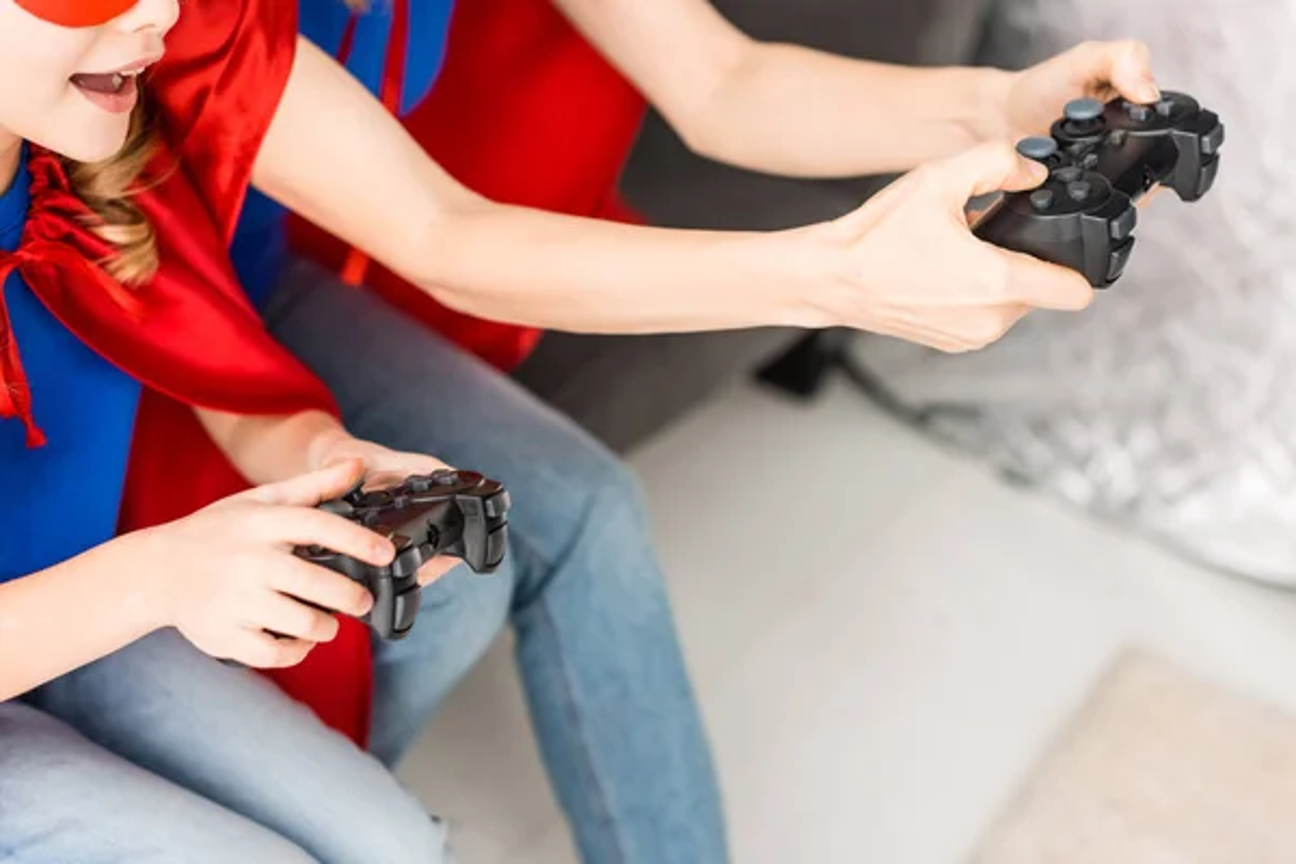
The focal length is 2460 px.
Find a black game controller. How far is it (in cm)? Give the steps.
Pixel: (1104, 180)
Edges: (1003, 247), (1210, 111)
Apparent span = sqrt((1210 - 1003)**2 + (247 - 111)**2) = 248 px
Actual span ~ 14.0 cm
Depth = focal length * actual span / apparent span = 2460 * 14.0 / 248 = 138.9 cm
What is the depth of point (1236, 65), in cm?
200.5
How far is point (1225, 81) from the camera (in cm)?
201.3
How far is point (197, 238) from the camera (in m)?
1.528
